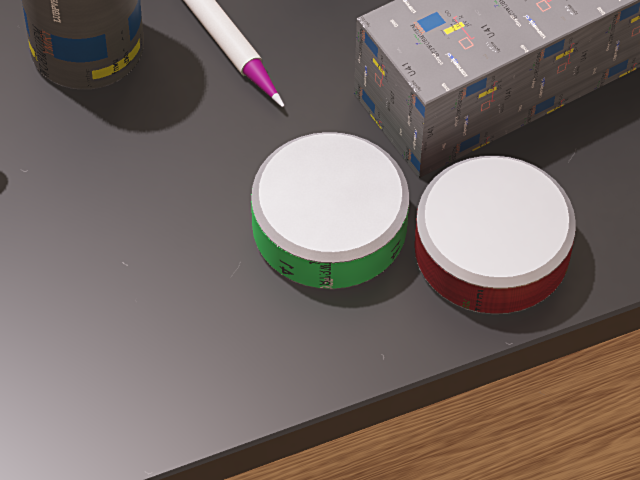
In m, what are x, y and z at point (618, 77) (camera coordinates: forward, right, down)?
(1.228, 0.173, -0.094)

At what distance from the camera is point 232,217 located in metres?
1.173

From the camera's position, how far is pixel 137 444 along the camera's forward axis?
109.5cm

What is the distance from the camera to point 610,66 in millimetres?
1213

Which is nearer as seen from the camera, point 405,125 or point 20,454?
point 20,454

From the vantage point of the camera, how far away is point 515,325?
3.730ft

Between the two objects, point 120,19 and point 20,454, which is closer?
point 20,454

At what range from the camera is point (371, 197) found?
113.9 cm

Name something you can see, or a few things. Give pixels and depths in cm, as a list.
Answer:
- can (494, 234): 112.7 cm

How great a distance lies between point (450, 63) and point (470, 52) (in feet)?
0.044

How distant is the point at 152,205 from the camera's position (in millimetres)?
1177

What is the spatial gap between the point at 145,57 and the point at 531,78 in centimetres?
22.7

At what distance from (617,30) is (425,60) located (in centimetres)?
11.8

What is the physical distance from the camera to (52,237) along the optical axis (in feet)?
3.822

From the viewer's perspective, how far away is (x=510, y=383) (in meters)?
2.067

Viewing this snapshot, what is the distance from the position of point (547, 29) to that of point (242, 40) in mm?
181

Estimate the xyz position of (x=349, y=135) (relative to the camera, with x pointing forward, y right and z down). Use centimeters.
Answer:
(116.4, 1.6, -5.7)
